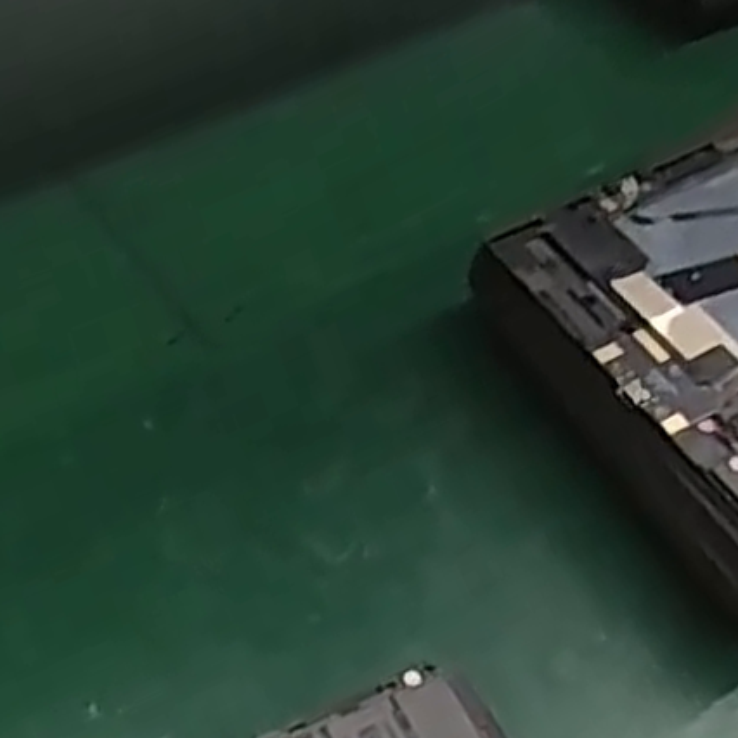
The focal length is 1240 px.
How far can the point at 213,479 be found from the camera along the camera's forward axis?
16.06 inches

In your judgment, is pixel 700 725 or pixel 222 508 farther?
pixel 222 508

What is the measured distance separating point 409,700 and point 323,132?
27.0 cm

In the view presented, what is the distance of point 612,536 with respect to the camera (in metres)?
0.394

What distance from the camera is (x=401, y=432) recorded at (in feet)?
1.398

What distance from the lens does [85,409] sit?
0.419 m

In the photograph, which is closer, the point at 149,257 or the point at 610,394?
the point at 610,394

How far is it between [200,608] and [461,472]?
10.0 centimetres

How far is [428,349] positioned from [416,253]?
0.048m

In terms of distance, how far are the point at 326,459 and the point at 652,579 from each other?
112 mm

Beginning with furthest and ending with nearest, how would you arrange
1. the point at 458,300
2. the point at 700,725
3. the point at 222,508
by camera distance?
the point at 458,300 → the point at 222,508 → the point at 700,725

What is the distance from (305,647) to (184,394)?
110 mm

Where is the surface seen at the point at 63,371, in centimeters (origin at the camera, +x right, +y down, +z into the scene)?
(-10.7, 0.1, 42.7)

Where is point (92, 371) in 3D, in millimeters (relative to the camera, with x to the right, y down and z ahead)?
(-97, 1, 432)

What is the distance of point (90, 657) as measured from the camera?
1.177ft

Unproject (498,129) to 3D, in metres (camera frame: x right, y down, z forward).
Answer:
(0.053, -0.099, 0.520)

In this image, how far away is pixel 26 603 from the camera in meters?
0.367

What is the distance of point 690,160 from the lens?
44.9 centimetres

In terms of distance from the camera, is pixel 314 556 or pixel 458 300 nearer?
pixel 314 556

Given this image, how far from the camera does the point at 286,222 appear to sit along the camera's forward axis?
19.30 inches

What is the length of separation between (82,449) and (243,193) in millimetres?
144

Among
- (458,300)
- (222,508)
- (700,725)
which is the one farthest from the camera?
(458,300)

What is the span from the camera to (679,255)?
0.420 m
